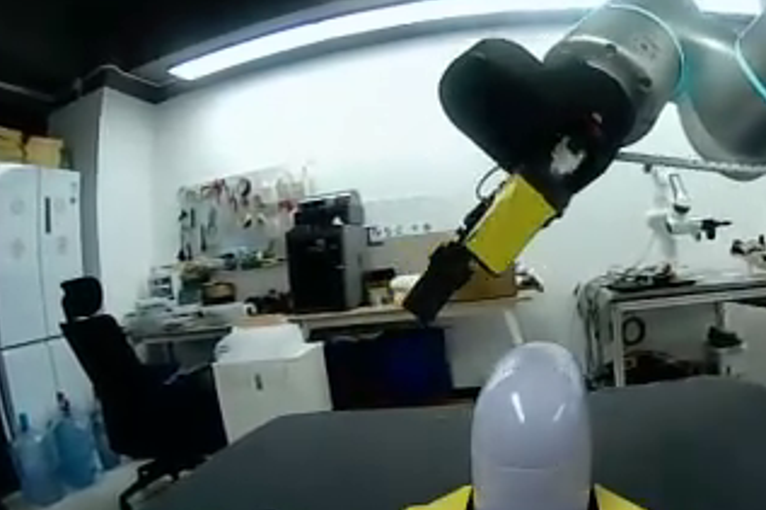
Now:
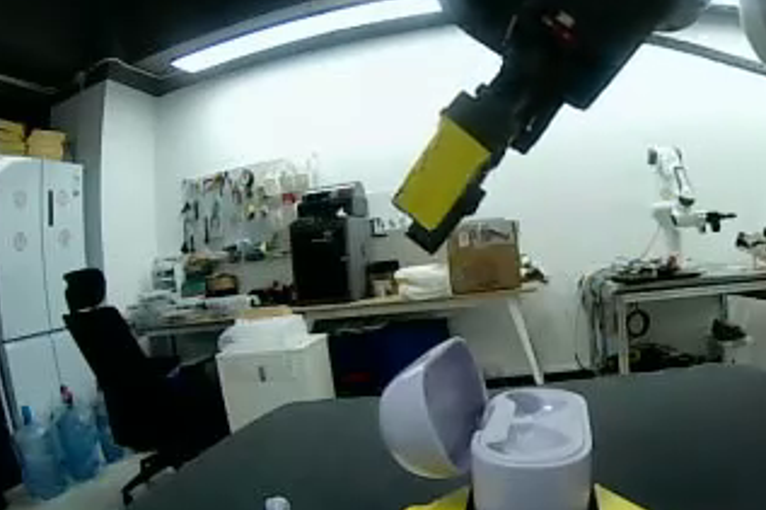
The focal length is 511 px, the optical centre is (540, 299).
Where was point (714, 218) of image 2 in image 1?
[709, 226]
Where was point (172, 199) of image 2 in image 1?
[169, 206]
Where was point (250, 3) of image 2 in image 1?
[246, 11]
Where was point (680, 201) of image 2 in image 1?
[675, 209]
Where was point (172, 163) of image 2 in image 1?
[169, 170]
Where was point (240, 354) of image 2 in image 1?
[236, 362]
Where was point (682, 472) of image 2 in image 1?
[668, 489]
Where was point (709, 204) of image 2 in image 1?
[704, 211]
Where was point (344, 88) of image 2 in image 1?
[340, 96]
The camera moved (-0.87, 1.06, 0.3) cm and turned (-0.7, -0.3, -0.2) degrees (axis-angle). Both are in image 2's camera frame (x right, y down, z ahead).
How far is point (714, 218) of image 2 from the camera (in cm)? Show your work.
Match in image 1: (709, 226)
Lens distortion: too large to triangulate
Depth ~ 259.7 cm
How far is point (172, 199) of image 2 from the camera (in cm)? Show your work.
Match in image 1: (169, 206)
Lens distortion: too large to triangulate
Depth ~ 303.3 cm
